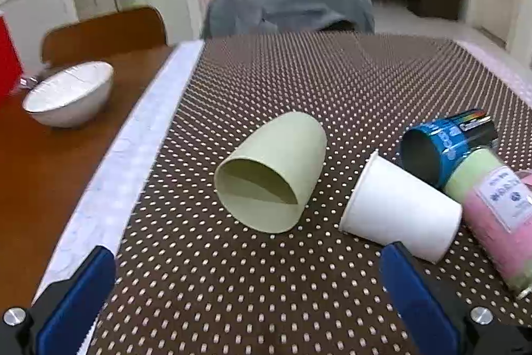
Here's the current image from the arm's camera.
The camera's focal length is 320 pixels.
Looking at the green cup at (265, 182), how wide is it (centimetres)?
7.0 centimetres
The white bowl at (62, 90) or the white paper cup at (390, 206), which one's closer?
The white paper cup
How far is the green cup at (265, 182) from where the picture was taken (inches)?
11.8 inches
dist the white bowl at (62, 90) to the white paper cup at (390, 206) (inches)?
22.0 inches
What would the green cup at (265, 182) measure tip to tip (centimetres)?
11.8 centimetres
